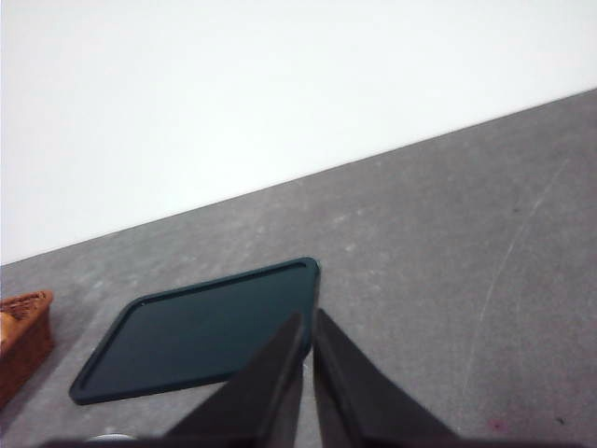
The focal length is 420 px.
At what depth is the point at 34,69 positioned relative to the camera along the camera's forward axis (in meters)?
0.72

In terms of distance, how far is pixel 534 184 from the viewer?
0.49m

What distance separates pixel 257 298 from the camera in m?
0.47

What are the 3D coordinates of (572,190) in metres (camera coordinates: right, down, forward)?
(0.288, -0.035, 0.457)

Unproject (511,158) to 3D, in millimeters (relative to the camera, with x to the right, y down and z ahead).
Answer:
(275, -87, 565)

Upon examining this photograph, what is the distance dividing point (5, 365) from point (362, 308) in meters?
0.40

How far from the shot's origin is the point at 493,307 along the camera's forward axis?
1.163ft

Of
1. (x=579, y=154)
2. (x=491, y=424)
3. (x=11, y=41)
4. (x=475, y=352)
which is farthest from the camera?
(x=11, y=41)

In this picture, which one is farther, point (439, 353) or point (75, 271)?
point (75, 271)

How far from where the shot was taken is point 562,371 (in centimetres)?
28.7

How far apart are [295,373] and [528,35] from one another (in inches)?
28.47

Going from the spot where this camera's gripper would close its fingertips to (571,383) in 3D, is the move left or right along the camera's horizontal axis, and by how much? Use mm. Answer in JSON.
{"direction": "right", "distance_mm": 173}

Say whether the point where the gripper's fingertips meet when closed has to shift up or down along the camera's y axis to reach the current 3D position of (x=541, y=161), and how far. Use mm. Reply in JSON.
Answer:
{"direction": "up", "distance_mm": 106}

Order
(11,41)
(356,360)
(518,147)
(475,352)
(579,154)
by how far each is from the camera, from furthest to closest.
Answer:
(11,41) → (518,147) → (579,154) → (475,352) → (356,360)

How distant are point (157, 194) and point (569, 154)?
0.67m

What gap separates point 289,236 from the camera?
1.916 feet

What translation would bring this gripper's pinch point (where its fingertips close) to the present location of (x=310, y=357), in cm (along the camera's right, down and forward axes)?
(0.3, 9.0, 25.2)

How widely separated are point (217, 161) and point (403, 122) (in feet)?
1.10

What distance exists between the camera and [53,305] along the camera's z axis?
2.121 ft

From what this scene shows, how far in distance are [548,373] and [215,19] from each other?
0.65 m

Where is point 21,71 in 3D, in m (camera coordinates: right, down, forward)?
(-0.484, -0.259, 0.718)

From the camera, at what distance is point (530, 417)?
0.877 ft

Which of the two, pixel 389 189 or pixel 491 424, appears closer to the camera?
pixel 491 424

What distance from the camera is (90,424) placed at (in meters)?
0.40

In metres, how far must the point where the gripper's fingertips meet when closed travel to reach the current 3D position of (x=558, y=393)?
0.24

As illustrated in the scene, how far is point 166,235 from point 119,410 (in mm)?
378

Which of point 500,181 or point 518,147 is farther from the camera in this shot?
point 518,147
